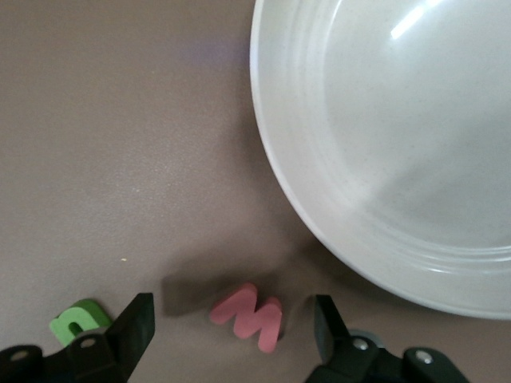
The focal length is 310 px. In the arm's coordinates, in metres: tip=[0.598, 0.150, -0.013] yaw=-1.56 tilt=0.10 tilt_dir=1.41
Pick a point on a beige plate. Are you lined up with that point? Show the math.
Beige plate: at (383, 136)
Spot straight below the gripper: (237, 305)
Error right in the picture ~ 0.069 m
Error up in the picture ~ 0.086 m
Picture right, in the arm's axes = (cos(yaw), sin(yaw)) = (cos(-1.56), sin(-1.56)) = (0.011, -1.000)
Picture up, in the arm's axes = (-sin(yaw), cos(yaw)) = (1.000, 0.011)
Move = error right * picture right + error up * picture up = 0.069 * (0.011, -1.000) + 0.086 * (1.000, 0.011) = (0.087, -0.068) m
New position = tip + move = (0.598, 0.150) + (0.087, -0.068) = (0.685, 0.082) m
Distance to move = sqrt(0.087**2 + (-0.068)**2) = 0.110 m
Lined up (within 0.02 m)? 0.110 >= 0.02, so no
